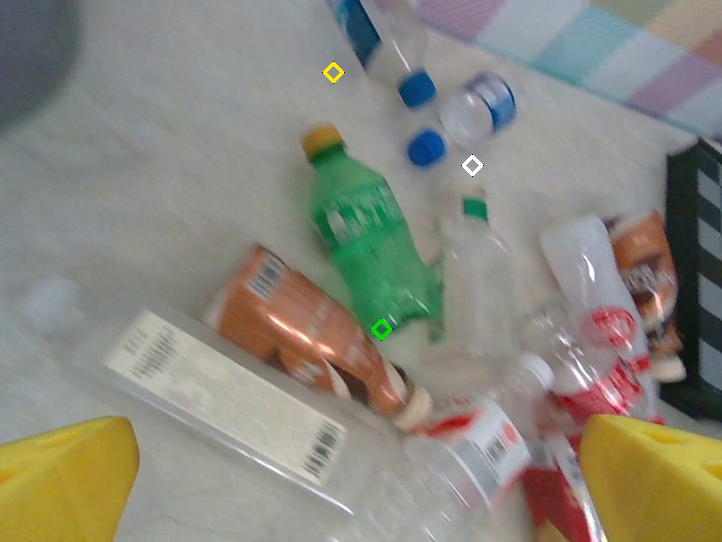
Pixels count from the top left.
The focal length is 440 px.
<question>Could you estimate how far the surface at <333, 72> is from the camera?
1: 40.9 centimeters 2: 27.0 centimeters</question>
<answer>1</answer>
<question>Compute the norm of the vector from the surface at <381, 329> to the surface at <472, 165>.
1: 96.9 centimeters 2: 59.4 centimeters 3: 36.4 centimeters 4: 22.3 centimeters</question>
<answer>4</answer>
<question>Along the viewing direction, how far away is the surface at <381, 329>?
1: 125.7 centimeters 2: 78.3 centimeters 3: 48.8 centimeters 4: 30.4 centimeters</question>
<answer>4</answer>
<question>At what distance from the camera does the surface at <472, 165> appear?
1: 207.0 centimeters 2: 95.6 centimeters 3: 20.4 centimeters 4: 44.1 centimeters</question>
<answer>4</answer>
